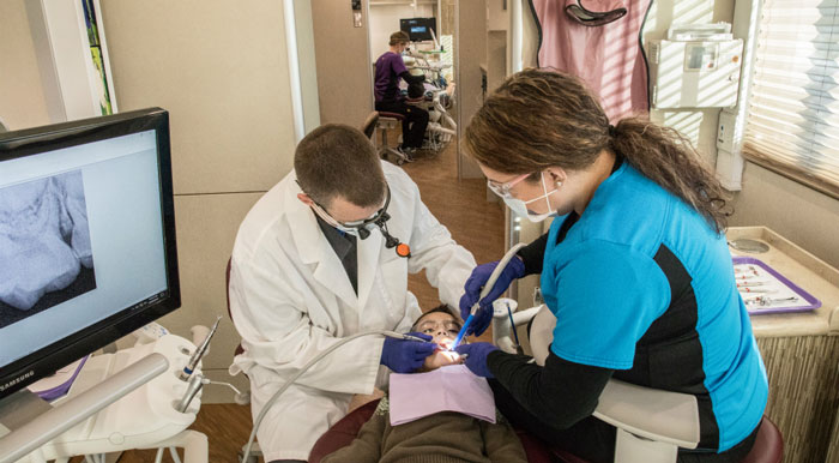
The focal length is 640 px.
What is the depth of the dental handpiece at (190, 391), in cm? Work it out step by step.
Endpoints: (201, 374), (180, 412)
True size ≈ 7.1 cm
Size in the image = √((201 - 180)² + (412 - 374)²) = 43 px
Depth = focal length × true size / size in the image = 640 × 7.1 / 43 = 105.7 cm
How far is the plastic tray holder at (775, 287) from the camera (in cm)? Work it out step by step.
Endpoints: (735, 256), (816, 310)
True size ≈ 26.8 cm
Size in the image = √((816 - 735)² + (310 - 256)²) = 97 px
Depth = focal length × true size / size in the image = 640 × 26.8 / 97 = 176.8 cm
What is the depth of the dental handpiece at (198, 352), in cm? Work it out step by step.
Endpoints: (221, 317), (183, 380)
True size ≈ 12.6 cm
Size in the image = √((221 - 183)² + (380 - 317)²) = 74 px
Depth = focal length × true size / size in the image = 640 × 12.6 / 74 = 109.0 cm
